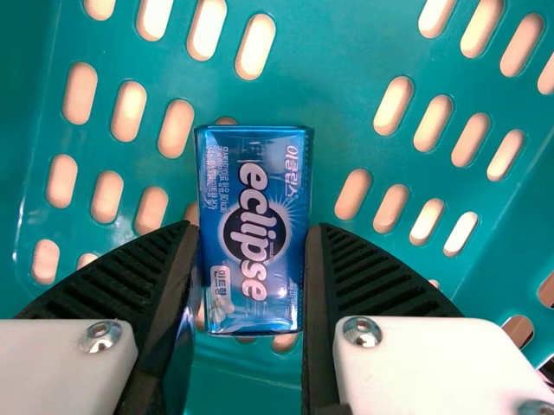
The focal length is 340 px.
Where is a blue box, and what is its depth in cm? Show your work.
Pixel: (254, 169)
Opposite edges: (254, 126), (254, 335)
Span in pixels = 335 - 126 = 209 px
Actual span ≈ 7.5 cm
Distance from the camera = focal length · actual span / span in pixels = 340 · 7.5 / 209 = 12.2 cm
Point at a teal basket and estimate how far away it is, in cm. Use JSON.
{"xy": [338, 54], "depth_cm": 12.3}
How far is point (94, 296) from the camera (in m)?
0.082
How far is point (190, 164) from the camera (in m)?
0.132
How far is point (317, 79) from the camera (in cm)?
12.5
